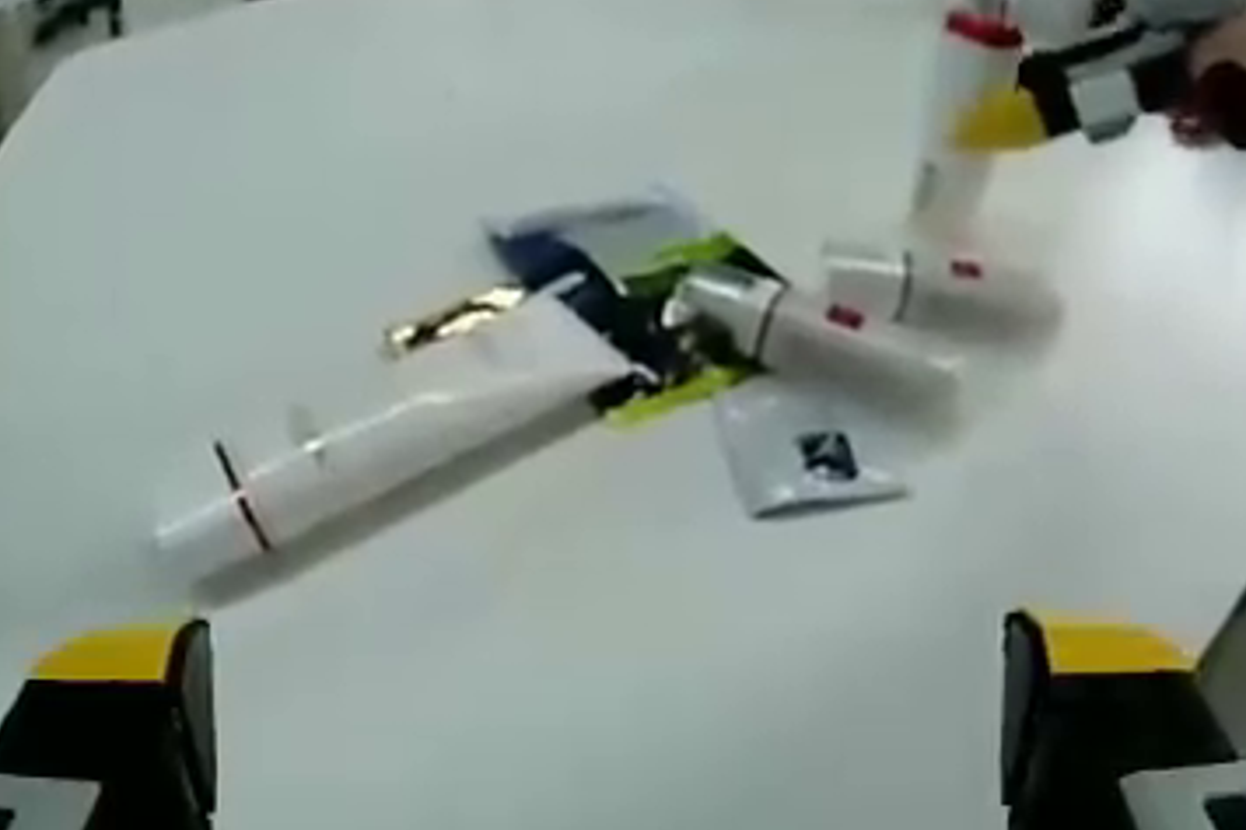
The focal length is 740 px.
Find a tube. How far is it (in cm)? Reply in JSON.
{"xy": [449, 400], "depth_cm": 26.1}
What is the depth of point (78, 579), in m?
0.212
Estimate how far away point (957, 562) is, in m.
0.225
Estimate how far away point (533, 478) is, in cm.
26.2
